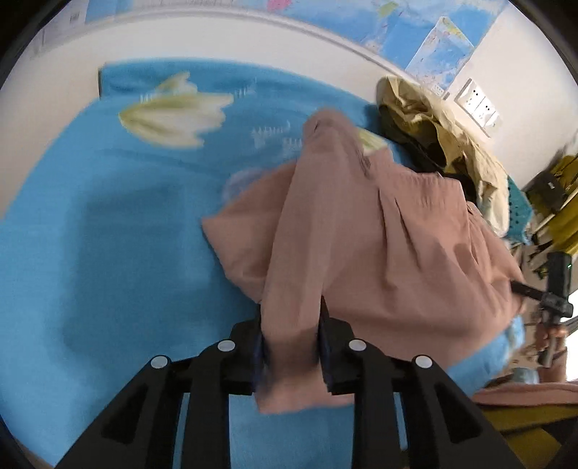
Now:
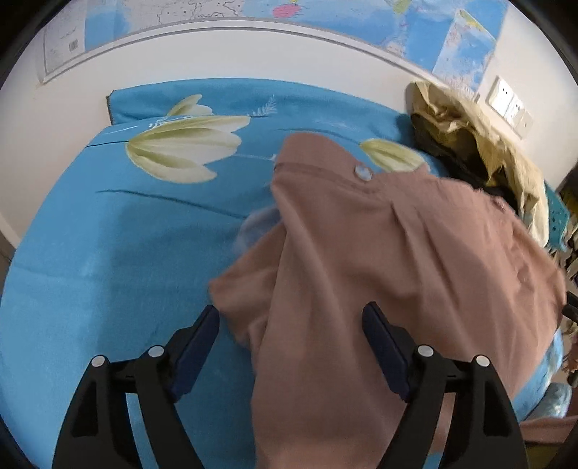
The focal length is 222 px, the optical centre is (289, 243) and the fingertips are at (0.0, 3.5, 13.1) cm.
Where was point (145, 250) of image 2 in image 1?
[139, 199]
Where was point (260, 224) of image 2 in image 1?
[242, 182]
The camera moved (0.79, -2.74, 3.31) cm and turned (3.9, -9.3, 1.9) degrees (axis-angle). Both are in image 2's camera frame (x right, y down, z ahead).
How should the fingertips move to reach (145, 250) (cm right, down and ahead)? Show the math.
Match in image 1: (139, 199)
Lens distortion: too large to triangulate
Estimated depth ≈ 13.9 cm
Right of the camera ≈ -10.7 cm
Down from the camera ≈ 0.5 cm
From the fingertips = (right, down, depth) - fingertips = (-10.7, 0.5, 13.9) - (0.0, 3.5, 13.1) = (-10.7, -3.0, 0.8) cm
Between the fingers? no
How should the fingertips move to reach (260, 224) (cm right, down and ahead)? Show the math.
Match in image 1: (242, 182)
Lens distortion: too large to triangulate
Estimated depth ≈ 17.1 cm
Right of the camera = (x - centre x) * depth / focal length = (260 - 289) * 17.1 / 222 = -2.2 cm
Down from the camera = (y - centre y) * depth / focal length = (224 - 243) * 17.1 / 222 = -1.5 cm
From the fingertips = (right, down, depth) - fingertips = (-2.2, -1.5, 17.1) - (0.0, 3.5, 13.1) = (-2.2, -5.0, 4.0) cm
Between the fingers? no
